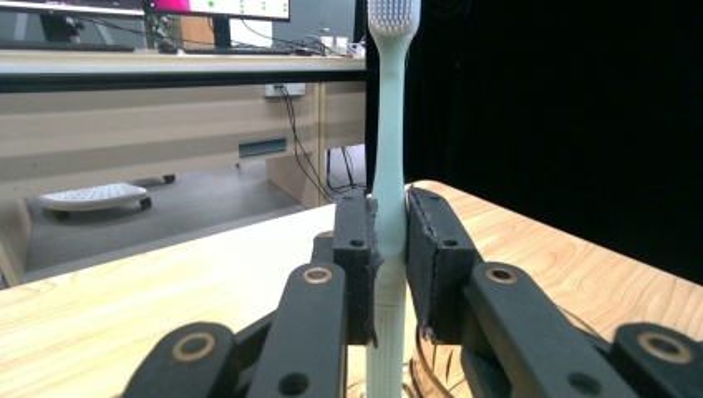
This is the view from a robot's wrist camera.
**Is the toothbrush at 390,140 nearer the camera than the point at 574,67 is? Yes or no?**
Yes

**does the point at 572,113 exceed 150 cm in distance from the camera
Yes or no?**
No

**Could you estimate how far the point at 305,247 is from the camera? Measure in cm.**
38.8

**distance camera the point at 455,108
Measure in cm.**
145.5

